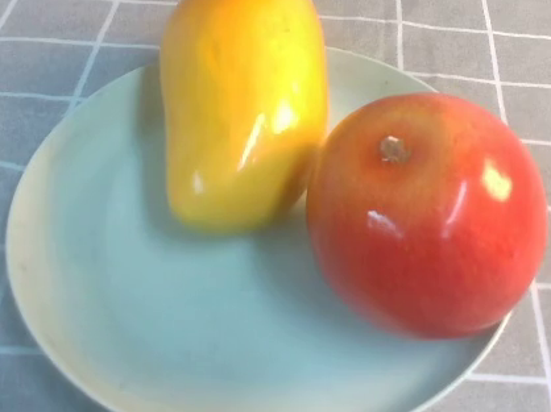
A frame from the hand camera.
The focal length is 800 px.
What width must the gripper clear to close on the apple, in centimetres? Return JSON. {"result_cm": 7.9}
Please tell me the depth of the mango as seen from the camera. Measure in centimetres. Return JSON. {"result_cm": 28.7}
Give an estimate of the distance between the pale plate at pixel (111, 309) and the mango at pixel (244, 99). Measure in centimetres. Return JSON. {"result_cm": 8.5}
